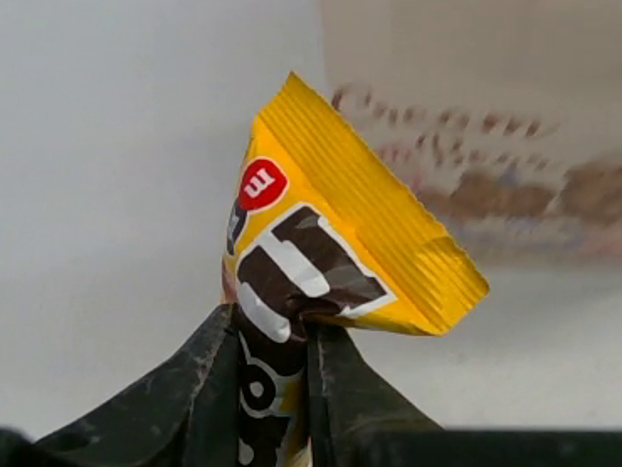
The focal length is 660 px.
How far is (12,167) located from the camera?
19.05 inches

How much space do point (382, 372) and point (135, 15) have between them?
0.342 metres

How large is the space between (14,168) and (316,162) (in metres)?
0.416

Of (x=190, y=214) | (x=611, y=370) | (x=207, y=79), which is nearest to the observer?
(x=611, y=370)

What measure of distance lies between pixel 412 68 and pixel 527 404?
0.240m

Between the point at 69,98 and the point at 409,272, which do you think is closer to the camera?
the point at 409,272

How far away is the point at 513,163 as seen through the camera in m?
0.268

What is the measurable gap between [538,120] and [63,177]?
0.355 metres

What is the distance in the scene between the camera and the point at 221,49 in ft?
1.660

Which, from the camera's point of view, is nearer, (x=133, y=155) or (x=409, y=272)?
(x=409, y=272)

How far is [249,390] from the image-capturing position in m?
0.127

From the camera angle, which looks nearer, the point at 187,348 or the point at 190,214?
the point at 187,348

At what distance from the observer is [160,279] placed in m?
0.437

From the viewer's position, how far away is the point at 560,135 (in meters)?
0.242

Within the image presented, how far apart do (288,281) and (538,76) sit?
13.1cm

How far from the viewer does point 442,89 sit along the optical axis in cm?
23.1

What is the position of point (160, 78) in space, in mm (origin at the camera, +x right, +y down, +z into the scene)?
(-114, -118, 501)

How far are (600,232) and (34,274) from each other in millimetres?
355

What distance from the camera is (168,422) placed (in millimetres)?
81

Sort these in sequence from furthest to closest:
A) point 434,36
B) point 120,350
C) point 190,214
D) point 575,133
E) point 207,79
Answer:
1. point 207,79
2. point 190,214
3. point 120,350
4. point 575,133
5. point 434,36

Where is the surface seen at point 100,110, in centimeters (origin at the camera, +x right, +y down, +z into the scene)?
(-15.9, -9.3, 49.6)

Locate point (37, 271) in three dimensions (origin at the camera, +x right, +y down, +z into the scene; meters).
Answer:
(-0.188, 0.026, 0.449)

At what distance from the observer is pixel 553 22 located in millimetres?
188
